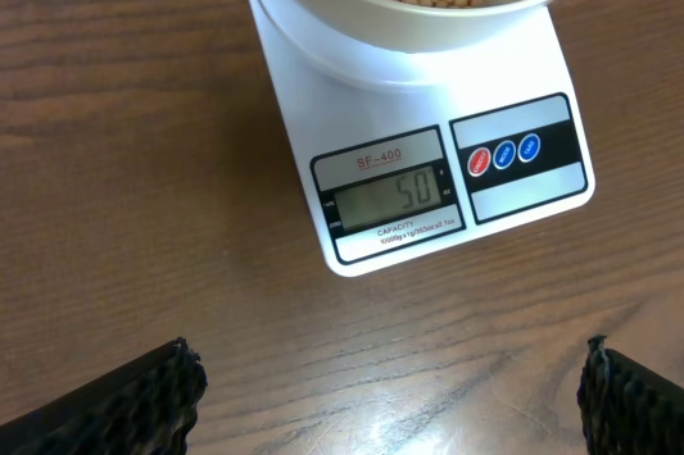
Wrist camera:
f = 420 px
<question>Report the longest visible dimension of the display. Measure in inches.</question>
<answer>roughly 2.0 in</answer>
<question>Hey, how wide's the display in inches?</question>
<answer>roughly 0.8 in</answer>
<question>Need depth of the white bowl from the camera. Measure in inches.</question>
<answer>roughly 5.5 in</answer>
